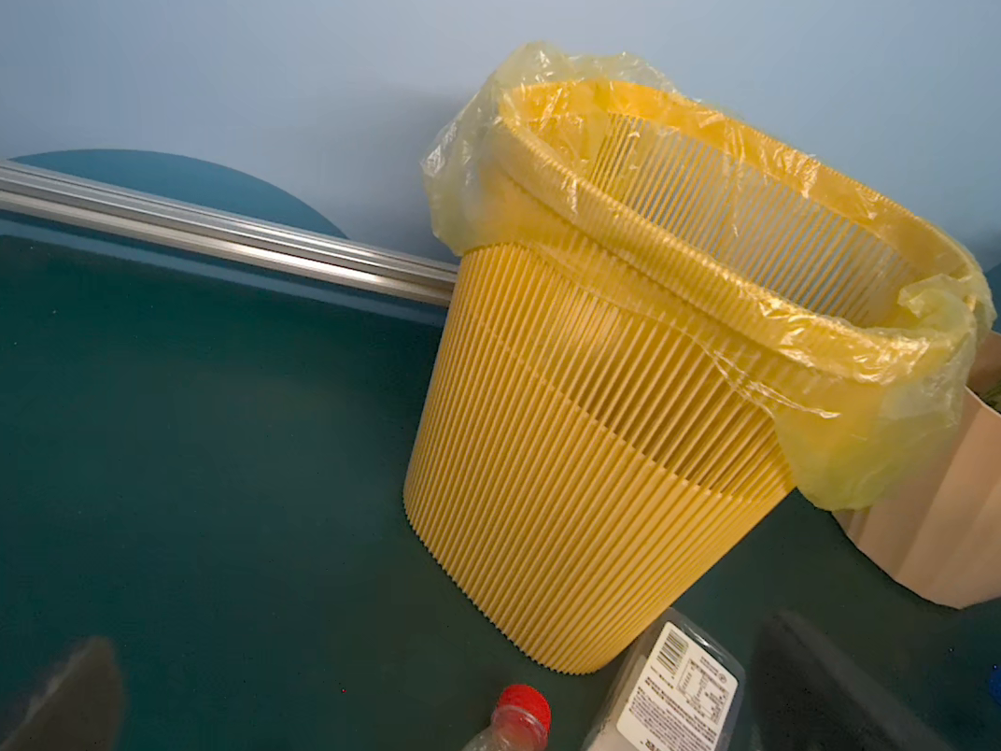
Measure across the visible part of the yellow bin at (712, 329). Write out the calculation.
Actual span ≈ 35.7 cm
Edges: (502, 630), (776, 142)
Apparent span = √((776 − 502)² + (630 − 142)²) = 560 px
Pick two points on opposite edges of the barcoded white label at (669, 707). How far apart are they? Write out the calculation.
Actual span ≈ 5.7 cm
Edges: (633, 689), (719, 731)
Apparent span = √((719 − 633)² + (731 − 689)²) = 96 px
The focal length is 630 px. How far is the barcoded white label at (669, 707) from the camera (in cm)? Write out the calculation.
Depth = focal length × actual span / apparent span = 630 × 5.7 / 96 = 37.4 cm
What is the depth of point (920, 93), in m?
0.550
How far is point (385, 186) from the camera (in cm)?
58.1
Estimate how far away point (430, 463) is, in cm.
43.6
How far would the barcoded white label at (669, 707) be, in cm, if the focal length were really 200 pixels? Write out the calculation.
Depth = focal length × actual span / apparent span = 200 × 5.7 / 96 = 11.9 cm
